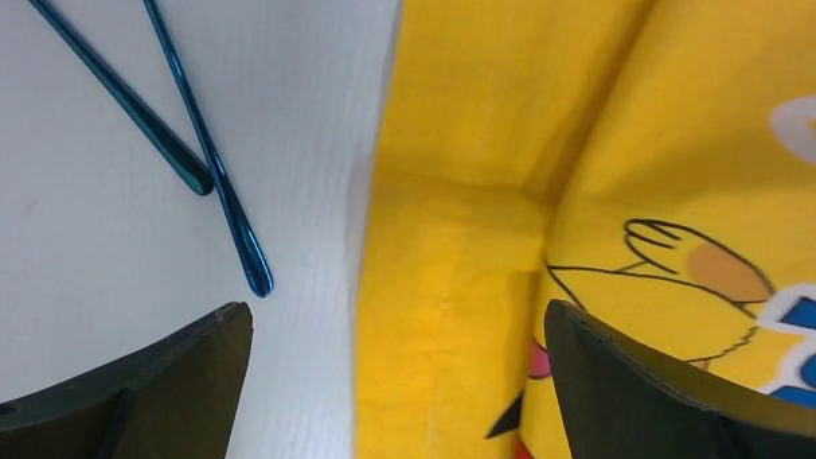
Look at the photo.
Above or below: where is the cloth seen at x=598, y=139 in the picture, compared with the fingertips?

above

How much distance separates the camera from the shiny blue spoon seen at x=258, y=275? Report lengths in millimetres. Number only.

249

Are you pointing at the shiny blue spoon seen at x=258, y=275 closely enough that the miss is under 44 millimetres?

no

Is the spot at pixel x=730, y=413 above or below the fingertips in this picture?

below

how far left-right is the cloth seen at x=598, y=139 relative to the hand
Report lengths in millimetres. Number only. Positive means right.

90

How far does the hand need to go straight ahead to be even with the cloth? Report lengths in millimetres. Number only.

108

